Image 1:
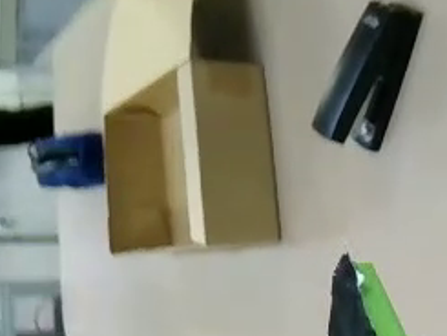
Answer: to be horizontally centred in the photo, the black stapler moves left.
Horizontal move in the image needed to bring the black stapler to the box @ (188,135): left.
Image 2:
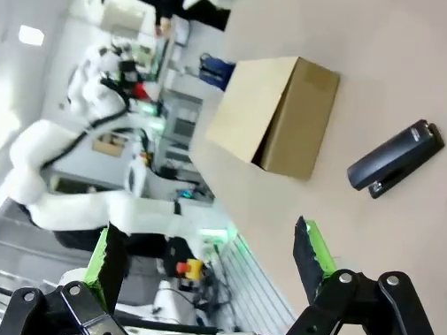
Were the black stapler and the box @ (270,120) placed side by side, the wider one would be the box.
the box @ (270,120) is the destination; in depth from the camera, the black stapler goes farther
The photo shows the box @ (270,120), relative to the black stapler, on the left.
